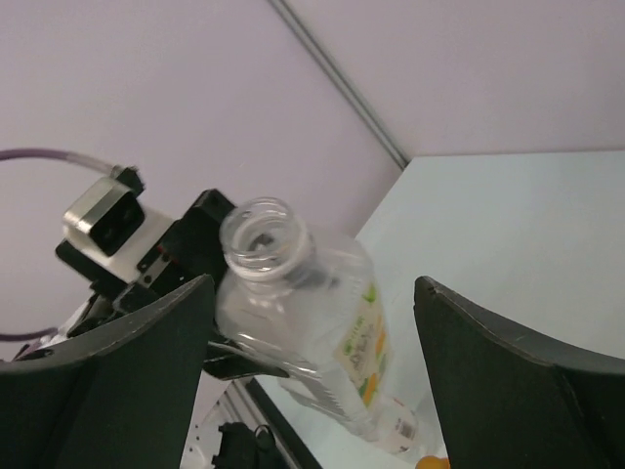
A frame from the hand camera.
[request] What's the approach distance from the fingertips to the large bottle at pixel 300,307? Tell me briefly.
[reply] Around 0.011 m forward.
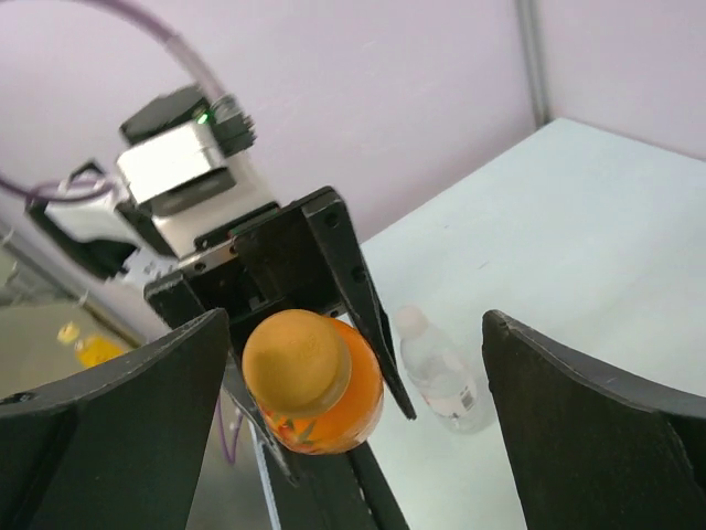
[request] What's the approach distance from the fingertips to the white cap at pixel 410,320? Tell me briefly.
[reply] Around 0.148 m forward.
